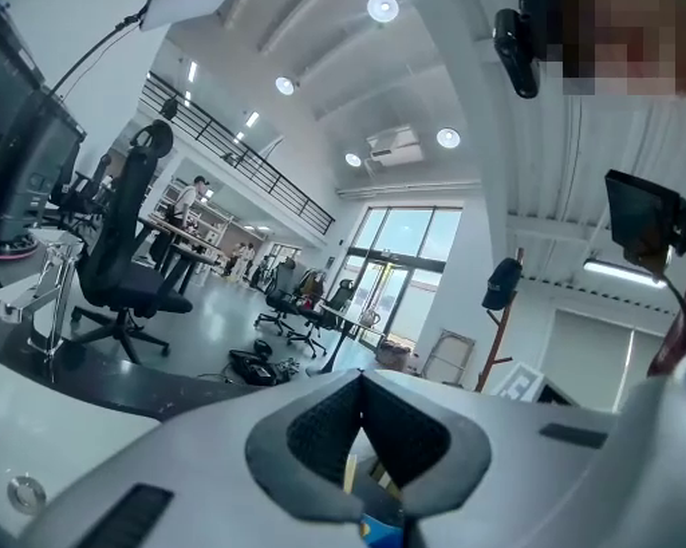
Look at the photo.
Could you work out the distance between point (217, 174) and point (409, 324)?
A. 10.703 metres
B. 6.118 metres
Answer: B
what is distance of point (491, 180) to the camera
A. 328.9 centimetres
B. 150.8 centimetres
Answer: B
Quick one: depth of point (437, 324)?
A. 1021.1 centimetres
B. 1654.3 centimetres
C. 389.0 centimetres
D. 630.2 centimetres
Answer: C
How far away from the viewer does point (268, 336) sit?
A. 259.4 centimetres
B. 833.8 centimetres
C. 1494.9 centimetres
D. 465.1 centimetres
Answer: A
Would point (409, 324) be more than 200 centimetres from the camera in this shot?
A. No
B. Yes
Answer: B
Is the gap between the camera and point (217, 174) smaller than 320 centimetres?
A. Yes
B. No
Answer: B
